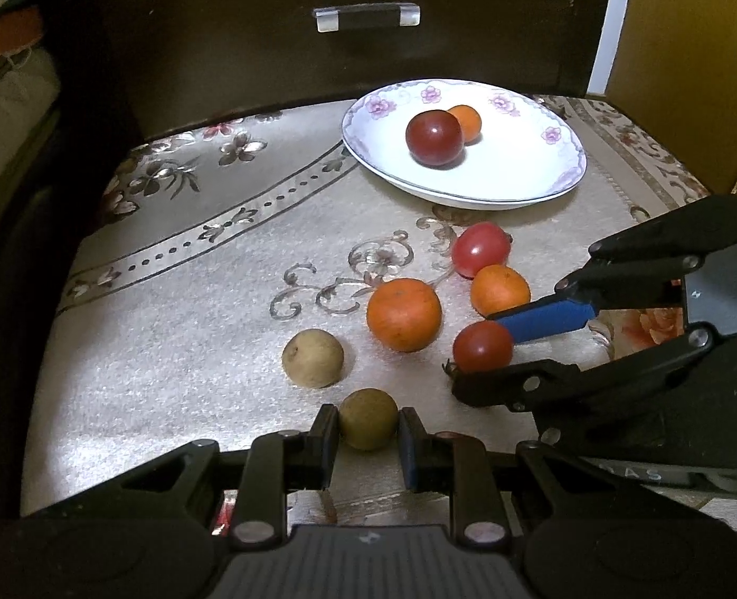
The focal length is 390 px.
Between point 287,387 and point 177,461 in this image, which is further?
point 287,387

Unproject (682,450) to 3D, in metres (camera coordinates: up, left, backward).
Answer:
(-0.036, -0.079, -0.069)

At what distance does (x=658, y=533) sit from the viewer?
44mm

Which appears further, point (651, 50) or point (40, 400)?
point (651, 50)

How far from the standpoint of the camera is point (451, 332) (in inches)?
7.68

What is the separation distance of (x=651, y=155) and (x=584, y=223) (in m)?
0.18

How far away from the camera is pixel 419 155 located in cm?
25.9

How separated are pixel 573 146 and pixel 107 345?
13.39 inches

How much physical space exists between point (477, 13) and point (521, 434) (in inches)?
14.10

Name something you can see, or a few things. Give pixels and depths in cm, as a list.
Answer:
- dark tomato (434, 137): 24.7 cm
- small olive-brown fruit (368, 418): 14.4 cm
- worktop (164, 337): 19.2 cm
- bright red tomato (481, 249): 19.9 cm
- flowered plate (534, 184): 25.7 cm
- pale round fruit (312, 357): 16.1 cm

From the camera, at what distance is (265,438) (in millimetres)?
100

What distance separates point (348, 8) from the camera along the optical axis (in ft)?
0.86

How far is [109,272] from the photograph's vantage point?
22.4cm

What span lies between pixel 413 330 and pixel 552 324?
0.06 meters

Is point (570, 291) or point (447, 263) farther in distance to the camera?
point (447, 263)

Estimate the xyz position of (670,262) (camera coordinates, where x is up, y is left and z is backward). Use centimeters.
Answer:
(1.6, -11.4, -11.6)

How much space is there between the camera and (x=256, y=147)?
0.30 meters

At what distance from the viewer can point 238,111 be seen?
325 millimetres
